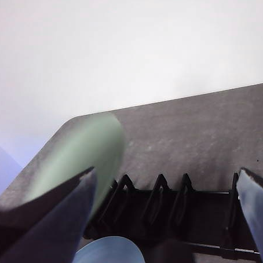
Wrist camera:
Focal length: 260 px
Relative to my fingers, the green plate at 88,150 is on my left.
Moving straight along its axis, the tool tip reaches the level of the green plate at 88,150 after 9.8 inches.
